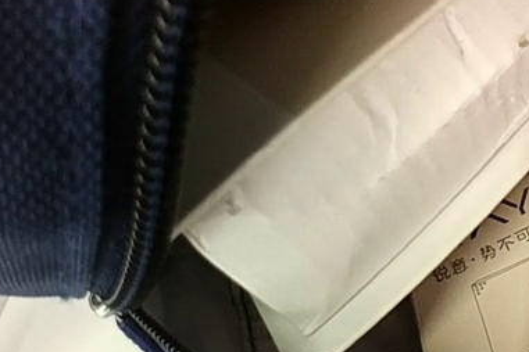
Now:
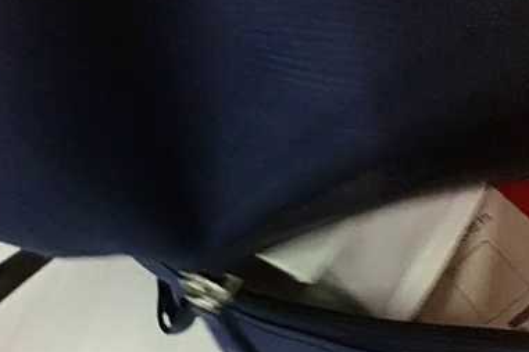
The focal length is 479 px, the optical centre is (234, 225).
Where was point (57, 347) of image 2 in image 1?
[99, 347]
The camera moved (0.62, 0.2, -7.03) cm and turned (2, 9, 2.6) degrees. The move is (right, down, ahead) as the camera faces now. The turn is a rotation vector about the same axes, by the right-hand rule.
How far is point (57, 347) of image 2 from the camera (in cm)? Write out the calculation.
In image 1: (99, 347)
Lens distortion: too large to triangulate
Depth: about 36.9 cm
